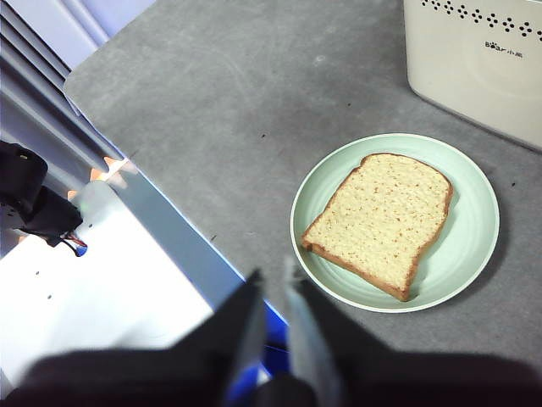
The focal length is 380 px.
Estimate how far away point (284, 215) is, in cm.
44.8
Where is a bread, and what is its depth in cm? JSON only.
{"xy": [386, 212], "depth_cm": 38.4}
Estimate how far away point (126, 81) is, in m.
0.687
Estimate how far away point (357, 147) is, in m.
0.433
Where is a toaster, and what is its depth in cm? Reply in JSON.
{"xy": [475, 50], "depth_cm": 33.8}
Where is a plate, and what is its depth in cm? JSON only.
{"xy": [460, 254], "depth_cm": 36.0}
